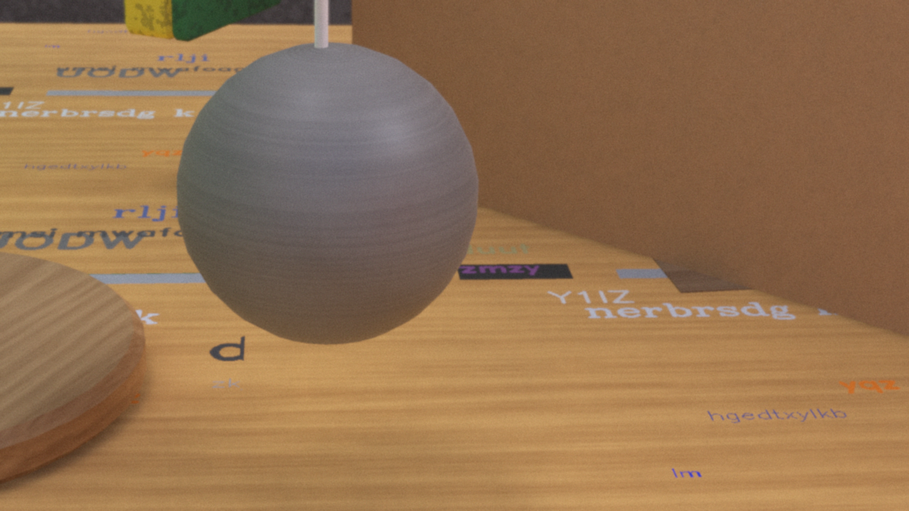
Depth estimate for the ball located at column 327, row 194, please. 31.8 cm
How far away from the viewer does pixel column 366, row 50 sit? 34.2 cm
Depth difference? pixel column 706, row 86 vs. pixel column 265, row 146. 17.3 cm
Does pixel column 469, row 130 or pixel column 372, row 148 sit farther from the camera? pixel column 469, row 130
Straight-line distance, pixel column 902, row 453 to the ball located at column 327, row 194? 17.7 cm
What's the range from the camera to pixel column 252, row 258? 32.4 cm
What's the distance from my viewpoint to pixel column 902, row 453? 40.6 cm
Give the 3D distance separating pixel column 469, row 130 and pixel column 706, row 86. 9.9 cm
